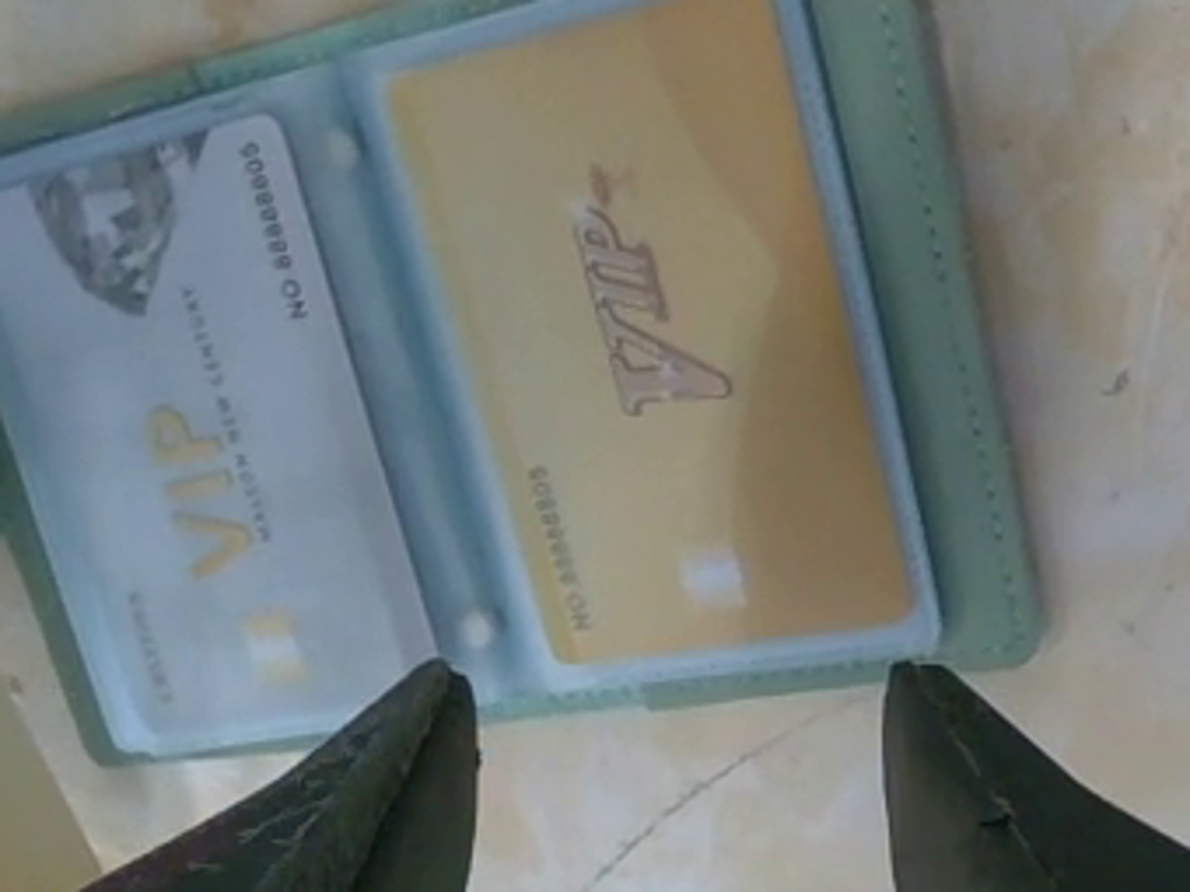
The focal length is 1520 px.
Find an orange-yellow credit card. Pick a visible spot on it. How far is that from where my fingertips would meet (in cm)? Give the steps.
Where the fingertips would meet: at (685, 688), depth ≈ 14.9 cm
Orange-yellow credit card: at (635, 239), depth ≈ 20.2 cm
Forward = object depth - fingertip depth = 20.2 - 14.9 = 5.3 cm
Right of the fingertips ≈ -0.8 cm
Down from the fingertips ≈ -5.2 cm
Distance = sqrt(forward^2 + right^2 + down^2) = sqrt(5.3^2 + (-0.8)^2 + (-5.2)^2) = 7.5 cm
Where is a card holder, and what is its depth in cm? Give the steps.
Position in the image: (449, 302)
Opposite edges: (364, 19), (501, 715)
Apparent size = sqrt((501 - 364)^2 + (715 - 19)^2) = 709 px
Real size ≈ 10.2 cm
Distance = focal length * real size / apparent size = 1520 * 10.2 / 709 = 21.9 cm
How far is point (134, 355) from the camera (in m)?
0.22
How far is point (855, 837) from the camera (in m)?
0.23
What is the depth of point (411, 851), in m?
0.11
